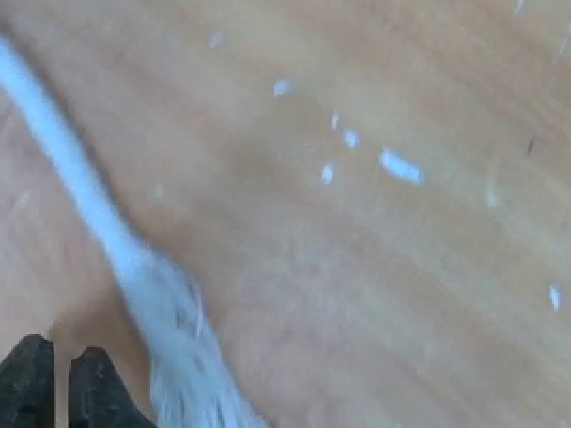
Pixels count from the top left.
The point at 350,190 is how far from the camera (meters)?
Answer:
0.157 m
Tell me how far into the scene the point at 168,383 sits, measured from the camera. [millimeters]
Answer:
154 mm
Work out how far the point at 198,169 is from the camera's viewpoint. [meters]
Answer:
0.152 m
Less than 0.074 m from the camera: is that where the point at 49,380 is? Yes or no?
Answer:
no
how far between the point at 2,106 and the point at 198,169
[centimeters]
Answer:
3.8 cm
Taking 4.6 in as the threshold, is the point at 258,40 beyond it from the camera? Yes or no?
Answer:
yes
